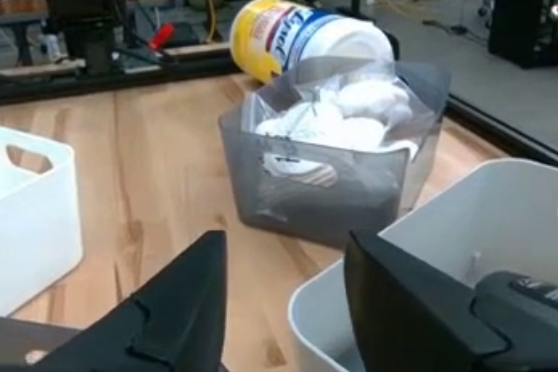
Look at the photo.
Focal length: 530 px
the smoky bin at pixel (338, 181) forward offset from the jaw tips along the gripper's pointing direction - 0.22 meters
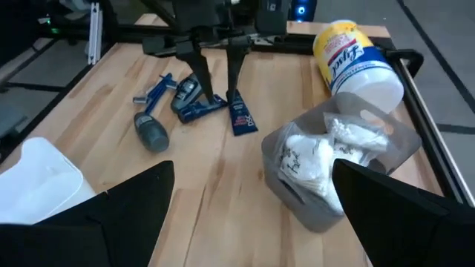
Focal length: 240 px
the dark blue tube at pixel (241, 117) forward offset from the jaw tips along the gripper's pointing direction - 0.35 meters
